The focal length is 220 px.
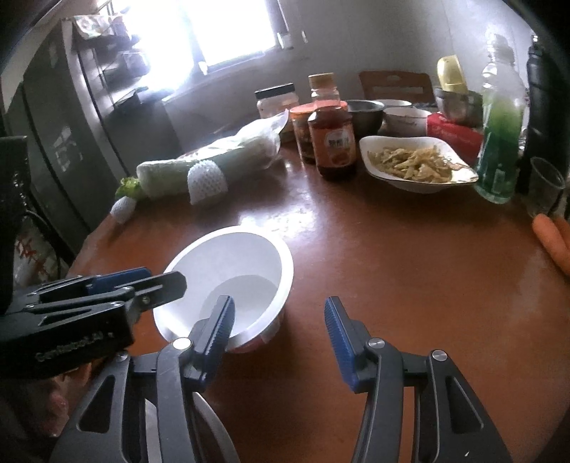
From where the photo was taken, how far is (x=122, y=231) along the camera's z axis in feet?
1.23

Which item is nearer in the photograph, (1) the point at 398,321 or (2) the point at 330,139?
(1) the point at 398,321

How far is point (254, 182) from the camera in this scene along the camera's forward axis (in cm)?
35.4

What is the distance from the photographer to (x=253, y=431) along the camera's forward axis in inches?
4.31

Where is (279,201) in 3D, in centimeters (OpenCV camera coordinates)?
(-0.2, -5.7, 29.6)

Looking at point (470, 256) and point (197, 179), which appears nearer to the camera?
point (470, 256)

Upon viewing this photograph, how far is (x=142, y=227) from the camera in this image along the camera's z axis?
0.36 metres

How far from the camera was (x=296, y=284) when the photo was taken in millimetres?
194

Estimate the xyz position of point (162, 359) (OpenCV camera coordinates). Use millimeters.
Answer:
(-43, 42, 64)

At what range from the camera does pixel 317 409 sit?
0.11 meters

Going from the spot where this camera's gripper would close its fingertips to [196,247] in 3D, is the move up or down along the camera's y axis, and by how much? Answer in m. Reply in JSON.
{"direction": "up", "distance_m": 0.033}

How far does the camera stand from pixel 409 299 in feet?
0.50

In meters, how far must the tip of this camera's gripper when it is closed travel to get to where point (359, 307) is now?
0.07

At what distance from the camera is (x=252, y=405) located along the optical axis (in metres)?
0.12

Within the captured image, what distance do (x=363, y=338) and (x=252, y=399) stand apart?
0.10 m

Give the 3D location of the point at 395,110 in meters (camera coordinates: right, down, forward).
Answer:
(0.250, -0.291, 0.369)

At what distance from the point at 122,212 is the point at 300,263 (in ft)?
1.33

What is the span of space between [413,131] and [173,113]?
4.482 feet

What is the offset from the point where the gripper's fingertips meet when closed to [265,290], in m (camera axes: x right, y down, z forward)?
(-0.015, 0.004, 0.059)

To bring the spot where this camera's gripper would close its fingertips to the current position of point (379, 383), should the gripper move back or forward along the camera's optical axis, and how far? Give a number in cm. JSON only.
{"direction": "back", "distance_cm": 7.4}

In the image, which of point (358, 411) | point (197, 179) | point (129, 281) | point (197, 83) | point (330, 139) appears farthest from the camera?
point (197, 83)

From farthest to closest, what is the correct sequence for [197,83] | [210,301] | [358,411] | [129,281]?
[197,83] → [210,301] → [129,281] → [358,411]

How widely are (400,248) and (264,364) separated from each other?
0.16 metres

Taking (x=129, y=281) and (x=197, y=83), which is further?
(x=197, y=83)

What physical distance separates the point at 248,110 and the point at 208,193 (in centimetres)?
111.2

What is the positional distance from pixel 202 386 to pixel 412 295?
0.539 feet

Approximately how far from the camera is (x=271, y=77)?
39.36 inches
